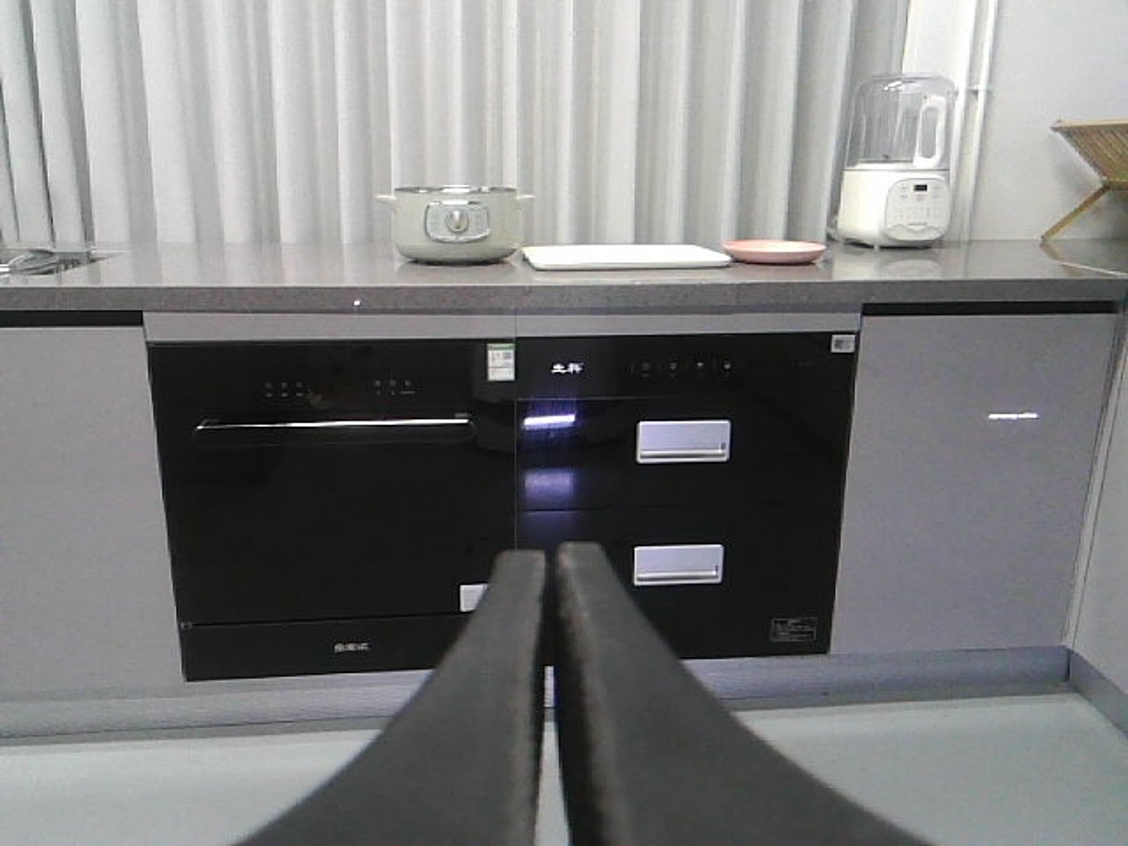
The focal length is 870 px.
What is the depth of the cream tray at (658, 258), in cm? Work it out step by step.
Actual span ≈ 39.0 cm
Opposite edges: (524, 258), (732, 258)
Span in the image = 732 − 524 = 208 px
Distance = focal length × actual span ÷ span in the image = 870 × 39.0 ÷ 208 = 163.1 cm
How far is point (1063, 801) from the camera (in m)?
1.42
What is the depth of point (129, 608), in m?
1.50
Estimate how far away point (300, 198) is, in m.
1.99
